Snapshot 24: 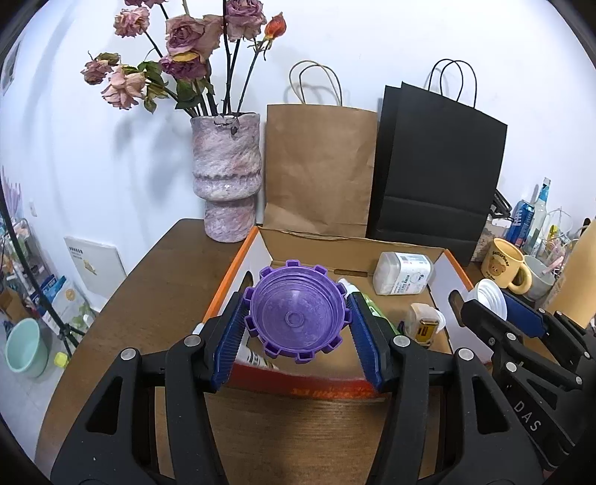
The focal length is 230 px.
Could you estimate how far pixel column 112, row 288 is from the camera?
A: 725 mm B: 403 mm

A

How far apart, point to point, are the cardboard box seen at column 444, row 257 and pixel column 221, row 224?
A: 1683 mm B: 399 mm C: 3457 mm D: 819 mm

B

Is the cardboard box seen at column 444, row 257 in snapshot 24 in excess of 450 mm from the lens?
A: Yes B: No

B

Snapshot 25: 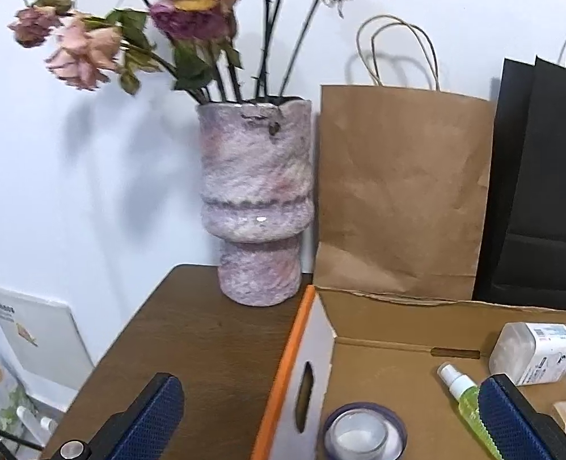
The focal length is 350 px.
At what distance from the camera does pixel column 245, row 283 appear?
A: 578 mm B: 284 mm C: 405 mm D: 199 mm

C

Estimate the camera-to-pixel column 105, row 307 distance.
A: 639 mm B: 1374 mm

A

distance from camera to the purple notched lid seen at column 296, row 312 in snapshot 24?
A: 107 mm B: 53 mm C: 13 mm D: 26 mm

A

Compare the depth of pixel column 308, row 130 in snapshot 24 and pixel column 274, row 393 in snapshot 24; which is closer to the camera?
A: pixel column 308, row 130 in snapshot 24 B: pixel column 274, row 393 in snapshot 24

B

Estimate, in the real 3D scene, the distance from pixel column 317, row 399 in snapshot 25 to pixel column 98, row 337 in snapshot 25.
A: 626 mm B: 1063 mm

A

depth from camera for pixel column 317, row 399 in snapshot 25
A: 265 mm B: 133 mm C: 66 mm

A

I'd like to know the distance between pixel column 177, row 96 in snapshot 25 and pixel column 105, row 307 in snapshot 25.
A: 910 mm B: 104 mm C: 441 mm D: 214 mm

C

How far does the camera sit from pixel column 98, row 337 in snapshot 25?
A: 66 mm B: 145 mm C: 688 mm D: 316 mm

C

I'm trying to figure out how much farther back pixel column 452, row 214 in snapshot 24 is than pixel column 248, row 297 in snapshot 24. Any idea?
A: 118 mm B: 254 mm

B

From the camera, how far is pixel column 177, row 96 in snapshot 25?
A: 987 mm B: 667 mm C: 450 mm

C

